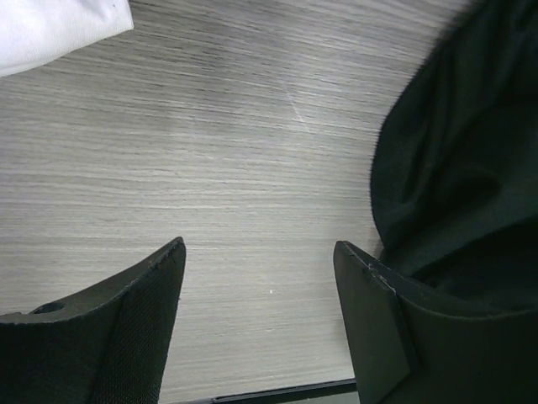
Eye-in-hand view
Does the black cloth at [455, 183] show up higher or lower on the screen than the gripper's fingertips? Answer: higher
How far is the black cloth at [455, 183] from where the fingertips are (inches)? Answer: 5.9 in
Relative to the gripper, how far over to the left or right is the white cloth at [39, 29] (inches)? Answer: left by 2.9 in
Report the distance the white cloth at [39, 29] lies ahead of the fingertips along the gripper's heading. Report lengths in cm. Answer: 3.4 cm
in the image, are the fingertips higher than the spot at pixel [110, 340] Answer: yes
